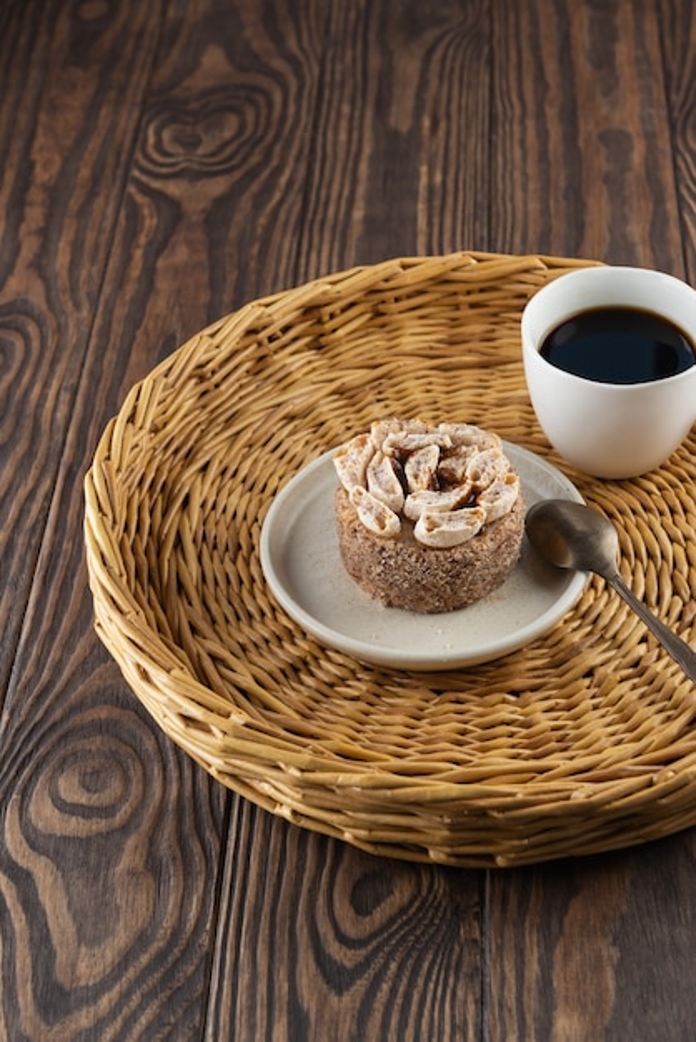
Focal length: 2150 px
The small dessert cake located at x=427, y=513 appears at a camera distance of 85.3 centimetres.
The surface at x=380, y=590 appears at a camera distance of 87.5 centimetres.
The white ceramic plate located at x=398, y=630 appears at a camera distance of 87.1 centimetres.
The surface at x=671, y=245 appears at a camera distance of 113.7 centimetres.
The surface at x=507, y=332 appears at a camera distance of 99.7 centimetres.
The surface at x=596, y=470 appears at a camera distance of 93.4 centimetres.
